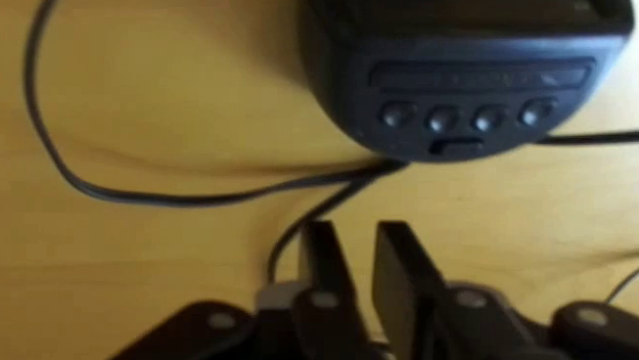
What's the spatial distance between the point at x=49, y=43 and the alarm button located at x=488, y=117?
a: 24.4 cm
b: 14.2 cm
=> b
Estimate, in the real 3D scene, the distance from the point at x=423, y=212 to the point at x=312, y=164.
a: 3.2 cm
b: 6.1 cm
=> b
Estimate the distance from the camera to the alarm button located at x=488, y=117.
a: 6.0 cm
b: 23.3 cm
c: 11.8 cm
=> b
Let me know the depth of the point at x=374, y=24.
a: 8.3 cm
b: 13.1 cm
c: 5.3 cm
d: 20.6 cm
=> d
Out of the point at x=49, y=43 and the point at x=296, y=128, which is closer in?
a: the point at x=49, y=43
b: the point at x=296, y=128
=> a
